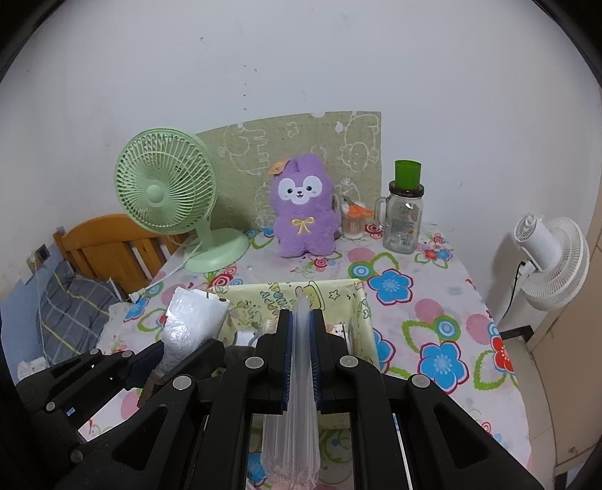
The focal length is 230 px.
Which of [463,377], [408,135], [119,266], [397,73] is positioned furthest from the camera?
[119,266]

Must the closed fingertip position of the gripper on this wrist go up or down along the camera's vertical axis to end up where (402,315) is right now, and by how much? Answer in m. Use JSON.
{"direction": "down", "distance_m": 0.053}

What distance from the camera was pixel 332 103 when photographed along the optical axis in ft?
1.371

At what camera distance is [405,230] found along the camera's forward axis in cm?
41.7

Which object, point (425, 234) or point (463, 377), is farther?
point (425, 234)

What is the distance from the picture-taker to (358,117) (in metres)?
0.430

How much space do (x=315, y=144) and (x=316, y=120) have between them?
57 mm

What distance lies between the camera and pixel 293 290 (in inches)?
11.05

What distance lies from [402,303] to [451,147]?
1.323 ft

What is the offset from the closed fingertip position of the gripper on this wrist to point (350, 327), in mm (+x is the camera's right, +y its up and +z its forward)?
(65, -53, 155)

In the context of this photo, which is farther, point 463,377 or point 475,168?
point 475,168

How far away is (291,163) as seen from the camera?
48.1cm

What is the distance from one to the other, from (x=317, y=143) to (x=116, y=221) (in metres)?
0.698

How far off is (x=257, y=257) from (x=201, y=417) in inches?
17.93

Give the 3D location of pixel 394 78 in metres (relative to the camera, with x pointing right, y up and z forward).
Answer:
(0.208, 0.390, 0.360)

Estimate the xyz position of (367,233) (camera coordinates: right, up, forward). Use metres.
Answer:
(0.161, 0.058, 0.534)

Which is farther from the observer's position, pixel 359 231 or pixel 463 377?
pixel 359 231

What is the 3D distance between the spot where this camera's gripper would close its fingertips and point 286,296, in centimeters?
15.7

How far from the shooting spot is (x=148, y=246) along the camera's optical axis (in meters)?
0.663

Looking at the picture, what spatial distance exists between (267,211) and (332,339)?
1.737ft

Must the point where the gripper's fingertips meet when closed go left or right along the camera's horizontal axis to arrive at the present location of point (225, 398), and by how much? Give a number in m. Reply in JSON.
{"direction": "left", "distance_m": 0.024}

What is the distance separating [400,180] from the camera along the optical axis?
1.264 ft

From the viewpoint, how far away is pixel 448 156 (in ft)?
1.448

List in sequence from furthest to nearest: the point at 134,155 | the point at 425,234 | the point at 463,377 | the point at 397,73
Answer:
the point at 425,234 > the point at 397,73 > the point at 134,155 > the point at 463,377

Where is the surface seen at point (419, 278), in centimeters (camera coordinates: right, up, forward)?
(22.2, -3.8, 38.8)

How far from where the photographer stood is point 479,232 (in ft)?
1.760

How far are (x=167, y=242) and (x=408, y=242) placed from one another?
0.655 meters
